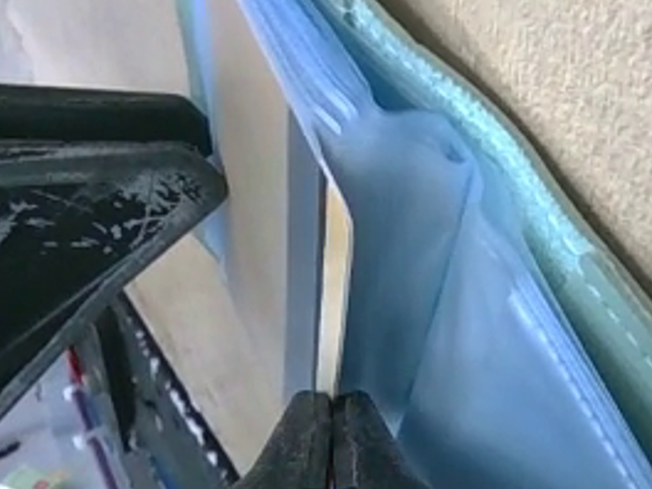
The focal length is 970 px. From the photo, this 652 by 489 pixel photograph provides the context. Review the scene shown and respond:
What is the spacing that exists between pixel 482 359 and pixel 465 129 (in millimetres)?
28

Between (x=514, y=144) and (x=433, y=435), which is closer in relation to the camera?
(x=514, y=144)

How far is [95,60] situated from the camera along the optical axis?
289mm

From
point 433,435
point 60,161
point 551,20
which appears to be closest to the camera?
point 551,20

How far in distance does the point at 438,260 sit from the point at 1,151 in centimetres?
8.2

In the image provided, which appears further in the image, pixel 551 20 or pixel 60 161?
pixel 60 161

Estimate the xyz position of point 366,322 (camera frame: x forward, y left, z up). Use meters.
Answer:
(0.131, -0.006, -0.011)

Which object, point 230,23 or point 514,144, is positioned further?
point 230,23

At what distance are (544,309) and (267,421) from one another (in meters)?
0.143

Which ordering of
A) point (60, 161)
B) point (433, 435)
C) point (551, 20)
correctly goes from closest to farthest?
point (551, 20), point (433, 435), point (60, 161)

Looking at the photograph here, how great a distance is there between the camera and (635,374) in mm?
92

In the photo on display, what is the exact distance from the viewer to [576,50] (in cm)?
9.4

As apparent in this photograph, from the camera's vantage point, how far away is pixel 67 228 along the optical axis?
6.71 inches

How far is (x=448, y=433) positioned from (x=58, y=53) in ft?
0.822

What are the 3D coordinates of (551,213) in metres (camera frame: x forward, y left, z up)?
(0.099, -0.023, 0.003)

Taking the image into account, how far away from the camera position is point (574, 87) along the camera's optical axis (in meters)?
0.096

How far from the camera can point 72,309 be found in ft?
0.590

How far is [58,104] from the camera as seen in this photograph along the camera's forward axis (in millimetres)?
180

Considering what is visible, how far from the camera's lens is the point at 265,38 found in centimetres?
12.9

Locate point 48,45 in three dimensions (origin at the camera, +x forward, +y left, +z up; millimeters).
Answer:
(351, 99, 70)

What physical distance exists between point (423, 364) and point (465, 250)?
0.074ft

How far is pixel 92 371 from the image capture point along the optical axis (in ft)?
1.367
